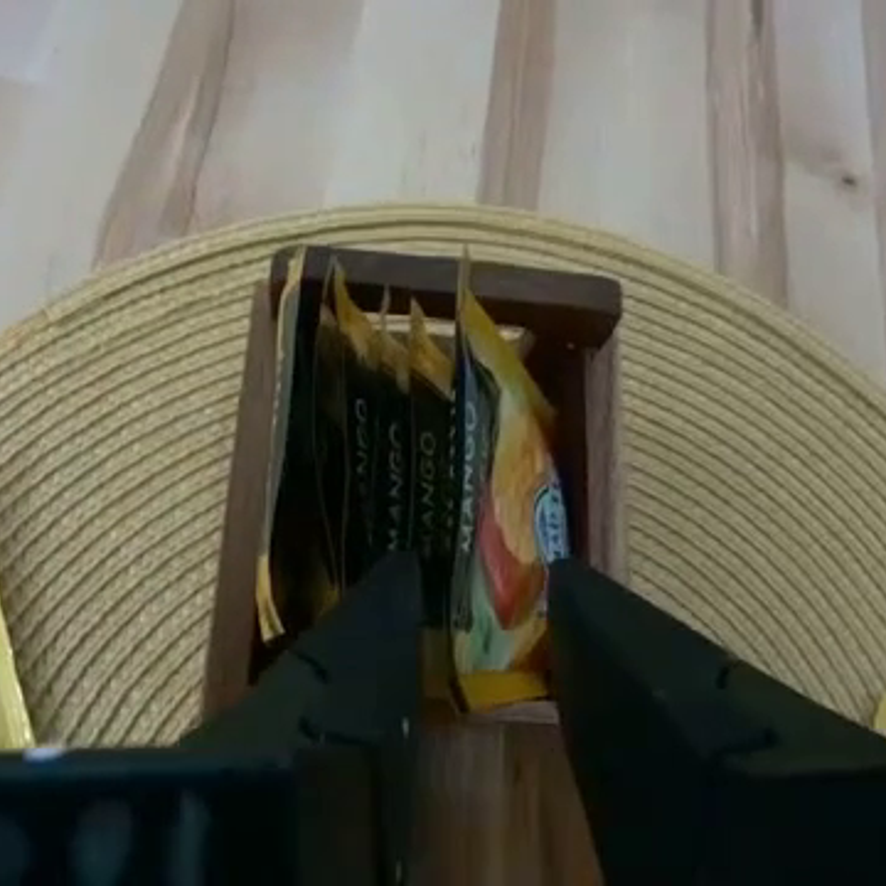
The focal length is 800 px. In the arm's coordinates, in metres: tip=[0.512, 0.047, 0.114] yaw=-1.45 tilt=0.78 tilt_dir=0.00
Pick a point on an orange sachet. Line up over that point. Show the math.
Orange sachet: pixel (508, 522)
Going straight down, the gripper lands at: (471, 621)
Gap right in the image ≈ 0.006 m
Gap up in the image ≈ 0.016 m
Image right, in the arm's axes = (cos(yaw), sin(yaw)) = (cos(-1.45), sin(-1.45)) = (0.121, -0.993)
Image up, in the arm's axes = (-sin(yaw), cos(yaw)) = (0.993, 0.121)
Move = gap right * image right + gap up * image up = 0.006 * (0.121, -0.993) + 0.016 * (0.993, 0.121) = (0.017, -0.004) m
New position = tip + move = (0.512, 0.047) + (0.017, -0.004) = (0.529, 0.043) m
Length of the move = sqrt(0.017^2 + (-0.004)^2) = 0.017 m
Lined up already (within 0.02 m)? 0.017 < 0.02, so yes
